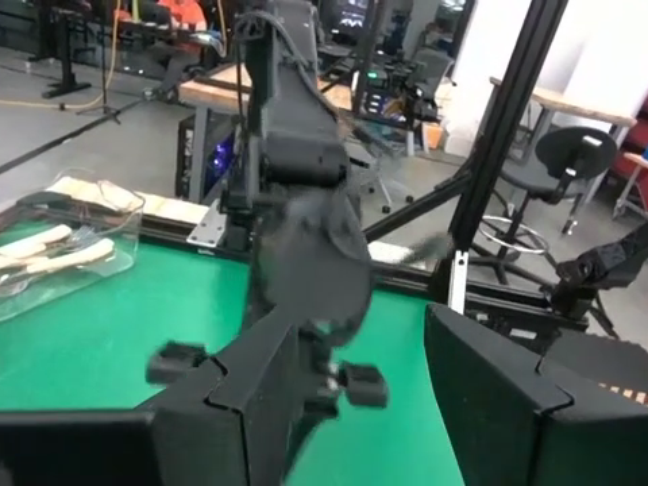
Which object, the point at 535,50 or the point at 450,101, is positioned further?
the point at 450,101

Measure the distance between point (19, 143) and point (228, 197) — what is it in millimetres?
2890

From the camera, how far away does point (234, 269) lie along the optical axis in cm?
72.1

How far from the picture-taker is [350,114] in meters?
2.119

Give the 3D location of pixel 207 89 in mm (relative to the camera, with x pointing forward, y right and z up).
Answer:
(1854, -496, 650)

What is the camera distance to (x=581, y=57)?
12.350ft

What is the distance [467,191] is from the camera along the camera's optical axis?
0.678m

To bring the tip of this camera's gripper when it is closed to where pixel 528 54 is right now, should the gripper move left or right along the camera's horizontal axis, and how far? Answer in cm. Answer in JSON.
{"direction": "right", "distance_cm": 26.3}

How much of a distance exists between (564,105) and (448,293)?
3.214 meters

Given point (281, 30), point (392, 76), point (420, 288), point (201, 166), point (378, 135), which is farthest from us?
point (378, 135)

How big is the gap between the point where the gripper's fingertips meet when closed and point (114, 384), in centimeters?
46.2

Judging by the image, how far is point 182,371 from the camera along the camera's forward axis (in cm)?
30.6

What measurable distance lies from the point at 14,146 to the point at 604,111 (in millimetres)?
4169

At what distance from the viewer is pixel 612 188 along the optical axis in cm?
469.9

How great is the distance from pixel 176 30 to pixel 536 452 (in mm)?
4235

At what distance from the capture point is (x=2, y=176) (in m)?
2.437

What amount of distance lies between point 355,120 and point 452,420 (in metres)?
2.101

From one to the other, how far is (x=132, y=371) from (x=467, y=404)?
50.1 centimetres

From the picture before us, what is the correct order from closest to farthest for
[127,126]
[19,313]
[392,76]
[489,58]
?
[19,313], [392,76], [127,126], [489,58]

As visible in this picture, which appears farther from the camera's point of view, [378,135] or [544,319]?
[378,135]

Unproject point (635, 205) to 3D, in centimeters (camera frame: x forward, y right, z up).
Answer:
(415.3, 296.7, 35.3)

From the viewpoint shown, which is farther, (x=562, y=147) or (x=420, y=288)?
(x=562, y=147)

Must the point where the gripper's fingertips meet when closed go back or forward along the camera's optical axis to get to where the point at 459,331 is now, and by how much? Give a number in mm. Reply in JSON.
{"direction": "back", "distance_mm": 22}

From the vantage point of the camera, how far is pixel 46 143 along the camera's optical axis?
293.2 cm

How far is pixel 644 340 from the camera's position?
2468mm

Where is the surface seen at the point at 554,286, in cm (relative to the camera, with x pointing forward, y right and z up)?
(82.7, 43.6, -8.3)

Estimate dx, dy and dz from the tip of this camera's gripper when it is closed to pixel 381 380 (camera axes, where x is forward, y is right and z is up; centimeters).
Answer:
(22.6, 3.5, -8.5)
